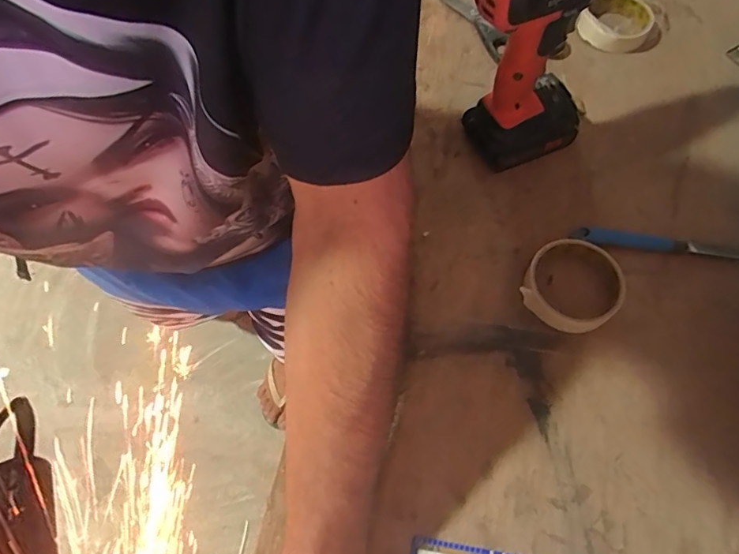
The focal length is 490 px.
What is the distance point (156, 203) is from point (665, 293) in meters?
0.45

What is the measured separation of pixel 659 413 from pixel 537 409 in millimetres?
103

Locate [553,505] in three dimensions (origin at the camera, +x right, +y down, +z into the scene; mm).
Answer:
(143, 175, 377)

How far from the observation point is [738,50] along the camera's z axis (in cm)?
56.7

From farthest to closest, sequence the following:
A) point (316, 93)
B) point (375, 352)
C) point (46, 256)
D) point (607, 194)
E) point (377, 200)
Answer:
point (607, 194) > point (46, 256) > point (375, 352) > point (377, 200) > point (316, 93)

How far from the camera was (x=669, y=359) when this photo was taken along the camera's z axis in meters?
0.42

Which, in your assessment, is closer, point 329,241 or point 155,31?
point 155,31

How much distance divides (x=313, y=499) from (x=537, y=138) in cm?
40.0

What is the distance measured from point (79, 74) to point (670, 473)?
0.47m

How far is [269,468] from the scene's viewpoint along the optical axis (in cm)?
116.8

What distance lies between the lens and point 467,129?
0.53m

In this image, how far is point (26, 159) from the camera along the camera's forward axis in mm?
252

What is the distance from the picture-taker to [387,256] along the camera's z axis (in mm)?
255

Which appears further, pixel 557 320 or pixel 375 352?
pixel 557 320

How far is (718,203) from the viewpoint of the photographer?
0.48 meters

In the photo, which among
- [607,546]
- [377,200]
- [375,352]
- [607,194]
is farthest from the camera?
[607,194]

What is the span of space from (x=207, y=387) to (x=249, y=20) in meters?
1.21

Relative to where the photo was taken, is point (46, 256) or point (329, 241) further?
point (46, 256)

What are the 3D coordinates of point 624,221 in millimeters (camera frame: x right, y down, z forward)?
(259, -57, 478)

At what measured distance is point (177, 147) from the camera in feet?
1.00

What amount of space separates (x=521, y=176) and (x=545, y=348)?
0.19 m

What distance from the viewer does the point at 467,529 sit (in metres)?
0.37

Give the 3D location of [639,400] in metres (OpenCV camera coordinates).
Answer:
(0.231, 0.105, 0.408)
